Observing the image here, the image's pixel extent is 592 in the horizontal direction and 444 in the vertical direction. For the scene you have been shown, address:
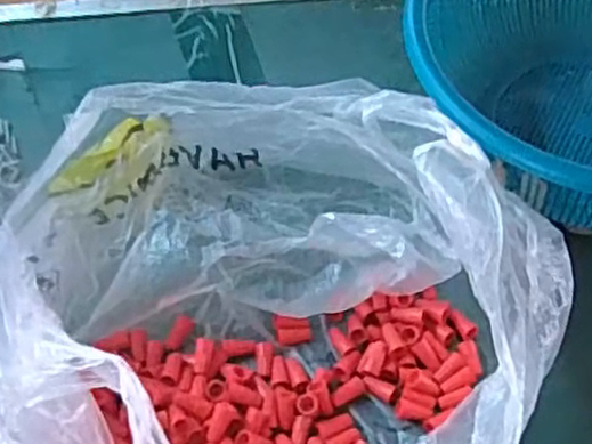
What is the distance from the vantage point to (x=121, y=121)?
1.781ft

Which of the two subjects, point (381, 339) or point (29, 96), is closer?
point (381, 339)

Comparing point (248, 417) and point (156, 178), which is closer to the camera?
point (248, 417)

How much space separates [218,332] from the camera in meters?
0.529

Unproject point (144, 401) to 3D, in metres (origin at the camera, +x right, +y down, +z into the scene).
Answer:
(-0.075, 0.089, 0.408)

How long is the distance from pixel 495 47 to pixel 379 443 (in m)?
0.340

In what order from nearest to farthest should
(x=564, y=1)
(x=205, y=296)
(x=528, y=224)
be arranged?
(x=528, y=224), (x=205, y=296), (x=564, y=1)

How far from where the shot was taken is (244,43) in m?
0.701

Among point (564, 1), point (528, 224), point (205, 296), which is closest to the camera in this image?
point (528, 224)

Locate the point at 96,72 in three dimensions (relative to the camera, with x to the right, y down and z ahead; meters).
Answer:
(-0.158, -0.118, 0.672)

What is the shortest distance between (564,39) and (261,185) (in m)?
0.275

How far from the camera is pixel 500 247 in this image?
45.6cm

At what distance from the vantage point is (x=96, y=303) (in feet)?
1.698

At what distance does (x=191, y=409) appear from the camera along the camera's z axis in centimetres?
48.1

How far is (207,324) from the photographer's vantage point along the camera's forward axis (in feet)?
1.735

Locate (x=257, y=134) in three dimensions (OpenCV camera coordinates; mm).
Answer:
(-26, -60, 574)

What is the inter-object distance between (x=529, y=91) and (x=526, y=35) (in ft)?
0.148

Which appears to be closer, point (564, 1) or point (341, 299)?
point (341, 299)

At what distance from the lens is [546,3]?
0.647 meters

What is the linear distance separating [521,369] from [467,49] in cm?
30.1

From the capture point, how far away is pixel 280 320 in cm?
52.9

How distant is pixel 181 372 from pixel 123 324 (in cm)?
5.1

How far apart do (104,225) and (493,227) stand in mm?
244
